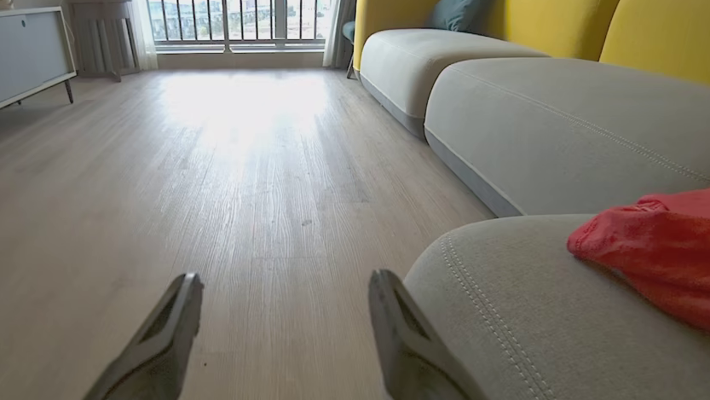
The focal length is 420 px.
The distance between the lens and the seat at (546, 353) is 0.292 m.
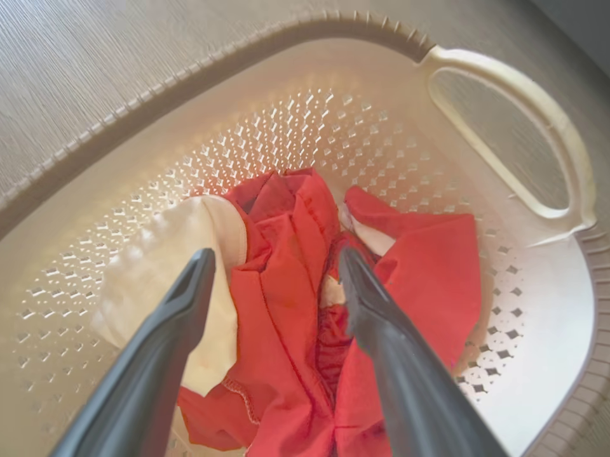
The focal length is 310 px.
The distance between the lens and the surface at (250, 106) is 0.174 m.
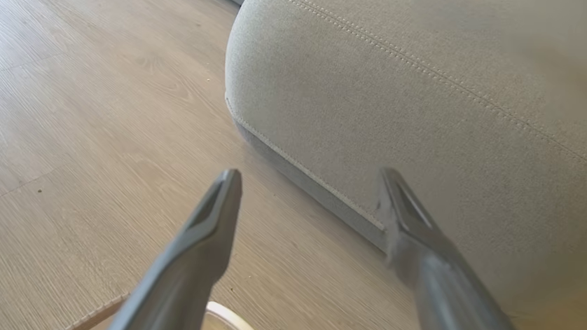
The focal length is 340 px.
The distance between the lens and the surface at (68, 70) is 0.733 m.
